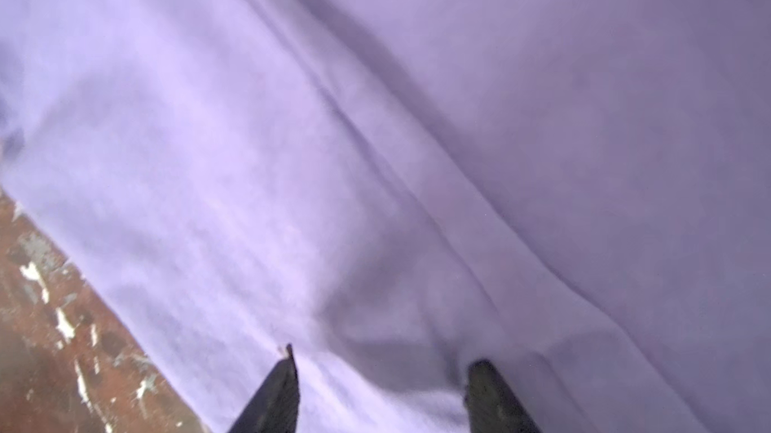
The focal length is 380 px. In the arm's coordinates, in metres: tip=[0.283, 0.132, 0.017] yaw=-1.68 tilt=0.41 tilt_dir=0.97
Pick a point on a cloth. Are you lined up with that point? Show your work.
Cloth: pixel (416, 97)
Where the gripper would land: (383, 357)
Error right in the picture ≈ 0.007 m
Error up in the picture ≈ 0.064 m
Picture right, in the arm's axes = (cos(yaw), sin(yaw)) = (cos(-1.68), sin(-1.68)) = (-0.109, -0.994)
Picture up, in the arm's axes = (-sin(yaw), cos(yaw)) = (0.994, -0.109)
Move = error right * picture right + error up * picture up = 0.007 * (-0.109, -0.994) + 0.064 * (0.994, -0.109) = (0.063, -0.014) m
New position = tip + move = (0.283, 0.132) + (0.063, -0.014) = (0.346, 0.118) m
Length of the move = sqrt(0.063^2 + (-0.014)^2) = 0.065 m
Lined up (within 0.02 m)? 0.065 >= 0.02, so no
